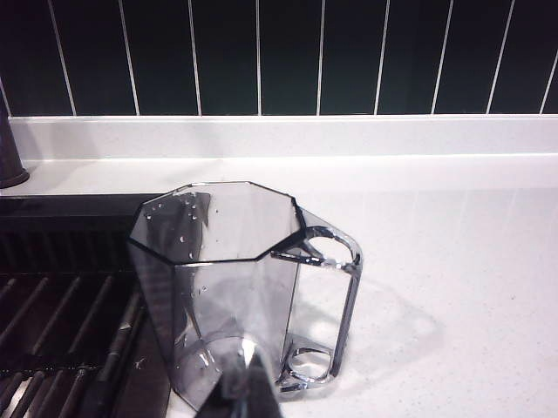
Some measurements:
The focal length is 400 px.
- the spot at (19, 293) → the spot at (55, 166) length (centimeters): 18.8
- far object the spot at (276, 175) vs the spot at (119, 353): spot at (276, 175)
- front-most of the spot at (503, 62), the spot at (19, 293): spot at (19, 293)
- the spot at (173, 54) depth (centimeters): 47.9
